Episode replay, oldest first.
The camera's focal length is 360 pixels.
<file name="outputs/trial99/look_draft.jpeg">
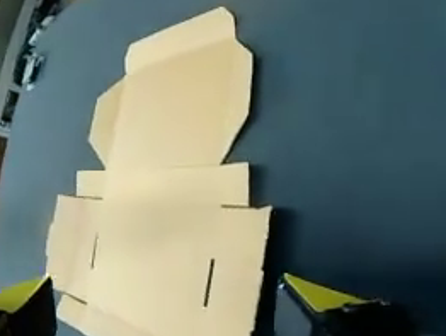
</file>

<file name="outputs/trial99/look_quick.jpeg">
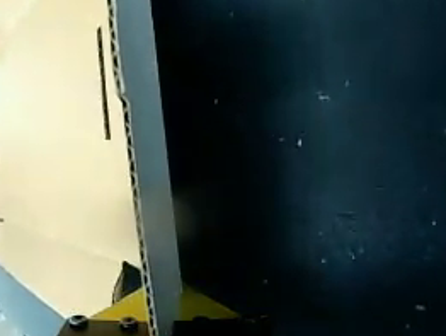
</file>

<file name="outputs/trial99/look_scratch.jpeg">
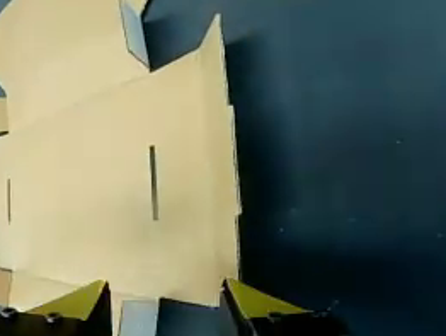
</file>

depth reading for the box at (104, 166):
23.2 cm
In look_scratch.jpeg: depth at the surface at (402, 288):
13.6 cm
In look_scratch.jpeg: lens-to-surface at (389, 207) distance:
14.2 cm
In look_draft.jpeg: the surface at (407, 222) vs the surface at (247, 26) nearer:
the surface at (407, 222)
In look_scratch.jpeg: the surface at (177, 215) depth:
19.7 cm
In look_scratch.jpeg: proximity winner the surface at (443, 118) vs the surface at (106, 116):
the surface at (443, 118)
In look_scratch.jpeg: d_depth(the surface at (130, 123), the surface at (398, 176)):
8.1 cm
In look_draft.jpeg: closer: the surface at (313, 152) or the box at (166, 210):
the surface at (313, 152)
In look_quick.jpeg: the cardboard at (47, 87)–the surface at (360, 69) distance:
15.5 cm
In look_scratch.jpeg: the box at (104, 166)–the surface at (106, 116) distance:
3.4 cm
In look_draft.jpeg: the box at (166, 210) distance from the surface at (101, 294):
14.6 cm
